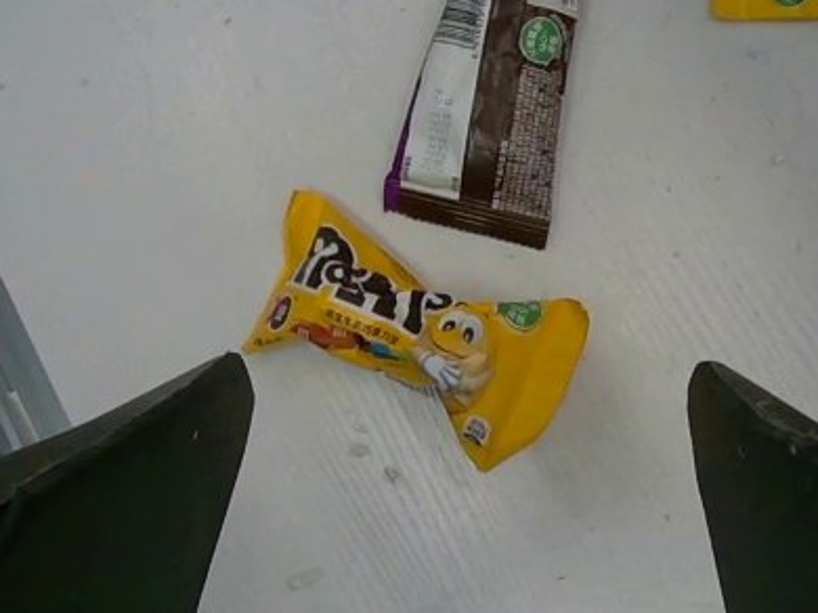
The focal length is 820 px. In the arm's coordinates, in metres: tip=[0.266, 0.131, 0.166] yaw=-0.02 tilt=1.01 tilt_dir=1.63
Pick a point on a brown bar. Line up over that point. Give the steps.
Brown bar: pixel (498, 57)
Spot straight below the gripper: (525, 383)
Gap right in the picture ~ -0.012 m
Gap up in the picture ~ 0.113 m
Picture right, in the arm's axes = (cos(yaw), sin(yaw)) = (cos(-0.02), sin(-0.02)) = (1.000, -0.020)
Picture up, in the arm's axes = (-sin(yaw), cos(yaw)) = (0.020, 1.000)
Move = gap right * picture right + gap up * picture up = -0.012 * (1.000, -0.020) + 0.113 * (0.020, 1.000) = (-0.010, 0.113) m
New position = tip + move = (0.266, 0.131) + (-0.010, 0.113) = (0.256, 0.244) m
Length of the move = sqrt((-0.010)**2 + 0.113**2) = 0.113 m
Lined up to begin with (within 0.02 m)? 0.113 >= 0.02, so no
